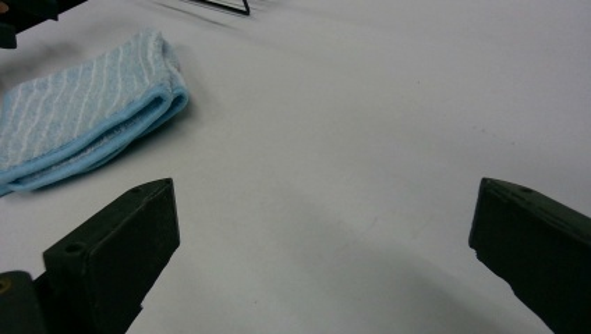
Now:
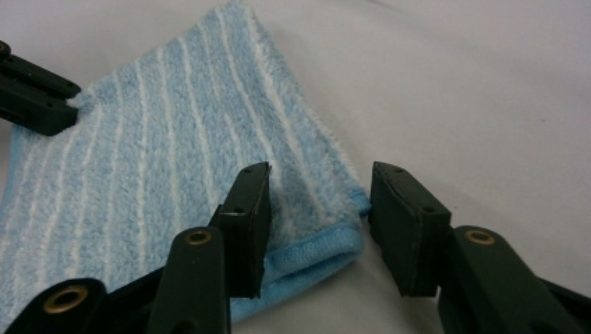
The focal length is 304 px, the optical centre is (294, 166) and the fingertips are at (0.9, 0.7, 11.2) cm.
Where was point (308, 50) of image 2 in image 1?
[192, 53]
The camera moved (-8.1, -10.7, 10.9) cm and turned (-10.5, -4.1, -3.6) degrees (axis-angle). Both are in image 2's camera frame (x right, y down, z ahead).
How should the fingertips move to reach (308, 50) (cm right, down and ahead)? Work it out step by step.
Same point in image 1: (192, 53)
Lens distortion: small
With the camera's turn undone = (192, 53) rotated by (10.5, 4.1, 3.6) degrees = (217, -19)
Shift in x = 217 - 308 = -91 px
Pixels from centre = 217 - 294 = -77 px
Depth = (focal length * move right - pixels from centre * move ahead) / shift = (304 * (-8.1) - (-77) * 10.9) / (-91) = (-2462.4 - (-839.3)) / (-91) = -1623.1 / (-91) = 17.8 cm
Right of the camera = (x - centre x) * depth / focal length = (308 - 294) * 17.8 / 304 = 0.8 cm
Down from the camera = (y - centre y) * depth / focal length = (50 - 166) * 17.8 / 304 = -6.8 cm
Offset = (right, down, depth) - fingertips = (0.8, -6.8, 17.8) - (0.9, 0.7, 11.2) = (-0.1, -7.5, 6.6) cm
Would the fingertips close on that exact spot? no
